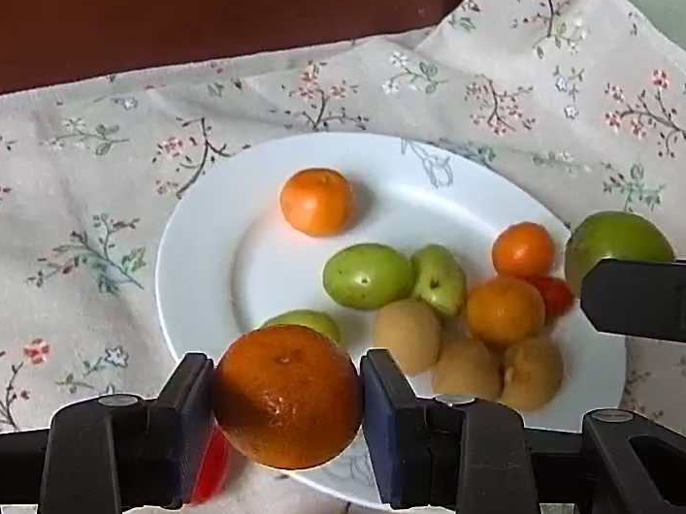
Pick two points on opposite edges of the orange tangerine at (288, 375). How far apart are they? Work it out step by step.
Actual span ≈ 3.1 cm
Edge pixels: (288, 324), (288, 470)
Apparent span = 470 - 324 = 146 px
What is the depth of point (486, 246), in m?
0.345
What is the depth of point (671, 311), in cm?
15.2
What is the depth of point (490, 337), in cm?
28.0
